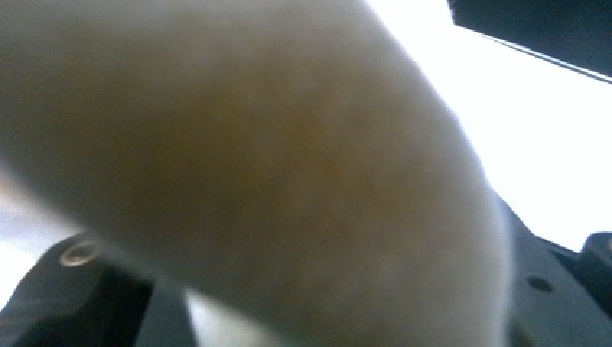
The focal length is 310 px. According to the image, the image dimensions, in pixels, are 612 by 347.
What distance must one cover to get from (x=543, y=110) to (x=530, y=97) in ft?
0.077

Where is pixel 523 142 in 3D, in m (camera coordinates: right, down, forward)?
(0.259, -0.037, 0.371)

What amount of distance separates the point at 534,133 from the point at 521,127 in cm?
1.5

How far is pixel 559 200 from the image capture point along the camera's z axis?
33.5cm

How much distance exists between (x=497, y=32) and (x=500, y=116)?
15.9cm

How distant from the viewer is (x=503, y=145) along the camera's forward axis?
369 millimetres

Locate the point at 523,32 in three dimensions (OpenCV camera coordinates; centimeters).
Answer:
(31.6, -20.5, 45.2)

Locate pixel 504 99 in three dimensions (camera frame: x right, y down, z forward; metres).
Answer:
(0.257, -0.097, 0.403)

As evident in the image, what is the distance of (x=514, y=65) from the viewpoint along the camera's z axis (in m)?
0.432

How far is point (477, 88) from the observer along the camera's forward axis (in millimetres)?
411

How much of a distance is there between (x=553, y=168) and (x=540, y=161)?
1.5 cm

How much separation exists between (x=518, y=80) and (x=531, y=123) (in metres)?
0.072

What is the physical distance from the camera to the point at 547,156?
1.185 ft

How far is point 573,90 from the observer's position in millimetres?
408

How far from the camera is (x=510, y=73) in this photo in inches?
16.72

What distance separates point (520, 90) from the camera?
0.409 m

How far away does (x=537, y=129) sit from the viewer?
0.379 m

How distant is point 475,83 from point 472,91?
17mm

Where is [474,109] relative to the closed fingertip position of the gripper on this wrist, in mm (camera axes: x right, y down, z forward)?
(208, -77, 287)

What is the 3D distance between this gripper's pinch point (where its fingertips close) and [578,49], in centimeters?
52.8
